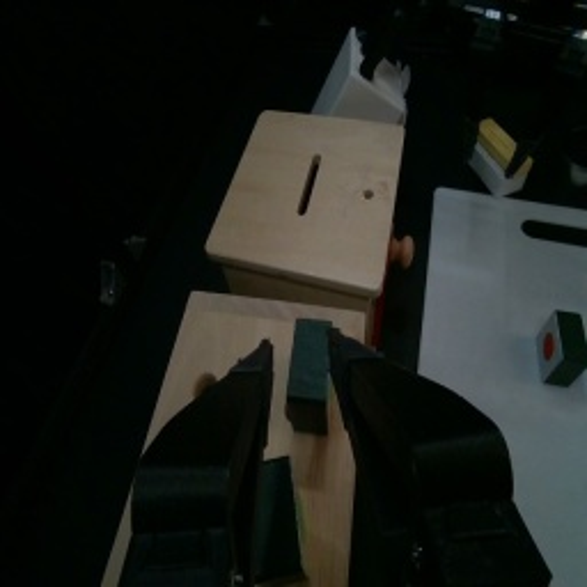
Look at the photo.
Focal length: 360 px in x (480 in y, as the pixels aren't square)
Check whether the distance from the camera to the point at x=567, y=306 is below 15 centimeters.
Nope
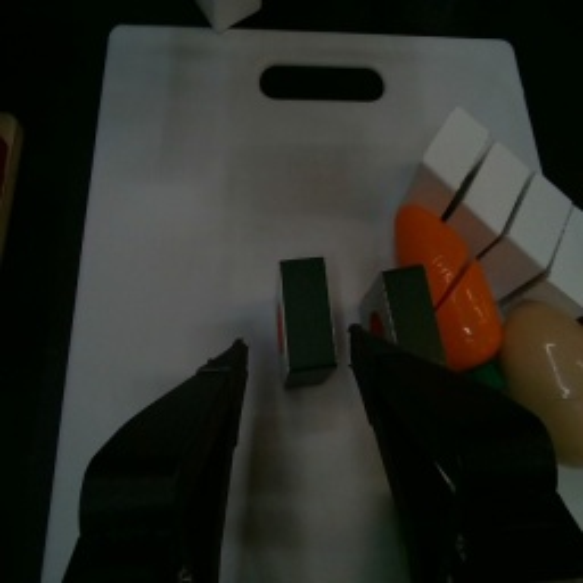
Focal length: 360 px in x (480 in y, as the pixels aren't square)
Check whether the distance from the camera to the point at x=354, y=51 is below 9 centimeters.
Nope
